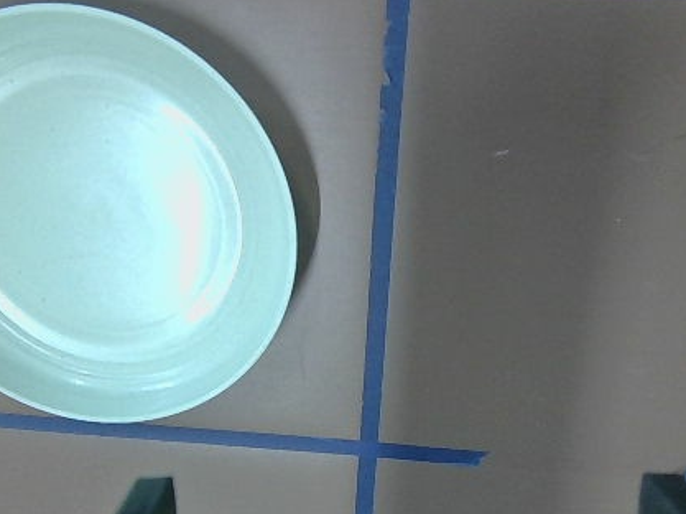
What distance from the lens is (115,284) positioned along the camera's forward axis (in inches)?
15.03

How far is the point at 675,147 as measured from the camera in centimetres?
34.1

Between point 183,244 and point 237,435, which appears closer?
point 183,244

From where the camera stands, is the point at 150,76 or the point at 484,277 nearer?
the point at 150,76

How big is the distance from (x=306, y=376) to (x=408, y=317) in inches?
2.48

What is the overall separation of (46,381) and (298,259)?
145mm

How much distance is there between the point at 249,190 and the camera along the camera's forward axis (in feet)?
1.16

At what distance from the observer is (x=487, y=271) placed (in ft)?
1.21

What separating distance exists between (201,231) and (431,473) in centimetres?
17.9

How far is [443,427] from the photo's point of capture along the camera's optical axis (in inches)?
15.77

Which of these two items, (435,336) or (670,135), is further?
(435,336)

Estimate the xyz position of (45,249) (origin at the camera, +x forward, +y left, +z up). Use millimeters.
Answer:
(379, 146, 3)

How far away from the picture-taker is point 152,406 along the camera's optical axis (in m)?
0.39

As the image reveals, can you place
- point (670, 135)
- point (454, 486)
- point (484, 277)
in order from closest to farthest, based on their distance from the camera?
point (670, 135) < point (484, 277) < point (454, 486)

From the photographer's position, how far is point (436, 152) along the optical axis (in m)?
0.35

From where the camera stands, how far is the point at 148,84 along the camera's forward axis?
343mm

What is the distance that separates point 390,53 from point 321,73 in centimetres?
3.1

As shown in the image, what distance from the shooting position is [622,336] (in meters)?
0.37

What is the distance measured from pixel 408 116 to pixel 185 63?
99 mm

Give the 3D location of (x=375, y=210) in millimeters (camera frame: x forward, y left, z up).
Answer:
(363, -15, 22)

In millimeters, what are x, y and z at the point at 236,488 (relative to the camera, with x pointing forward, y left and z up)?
(426, 60, -130)

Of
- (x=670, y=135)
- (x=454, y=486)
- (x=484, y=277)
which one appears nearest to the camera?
(x=670, y=135)

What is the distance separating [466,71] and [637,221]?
105 mm
